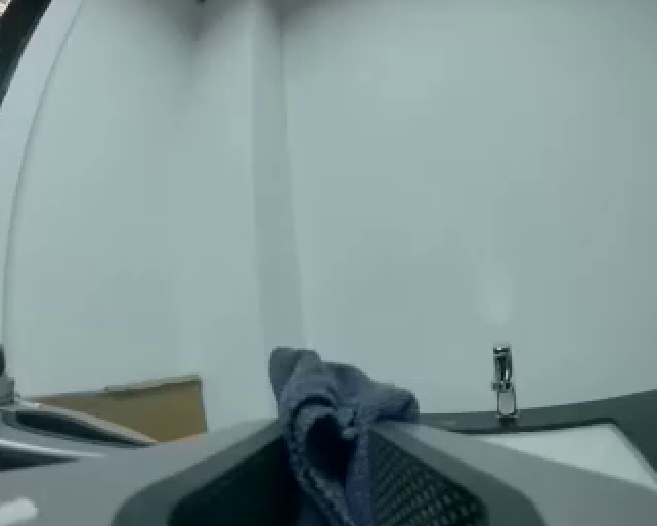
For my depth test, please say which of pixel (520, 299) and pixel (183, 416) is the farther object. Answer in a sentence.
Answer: From the camera's viewpoint, the farther of pixel (520, 299) and pixel (183, 416) is pixel (183, 416).
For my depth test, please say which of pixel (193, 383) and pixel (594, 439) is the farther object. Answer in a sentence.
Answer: From the camera's viewpoint, the farther of pixel (193, 383) and pixel (594, 439) is pixel (193, 383).
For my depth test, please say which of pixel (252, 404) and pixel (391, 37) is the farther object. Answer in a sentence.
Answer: From the camera's viewpoint, the farther of pixel (252, 404) and pixel (391, 37) is pixel (391, 37).
